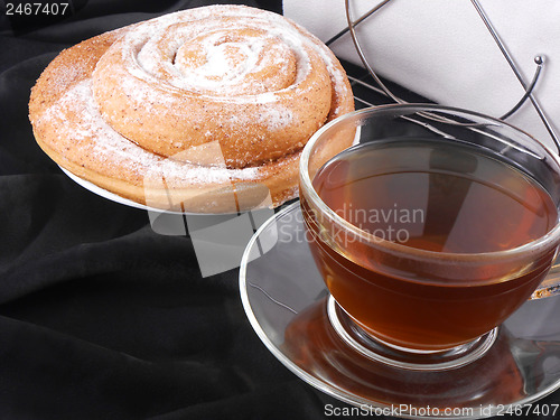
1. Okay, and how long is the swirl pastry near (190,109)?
About 13.5 centimetres.
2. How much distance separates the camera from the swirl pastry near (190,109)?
About 42.9 centimetres.
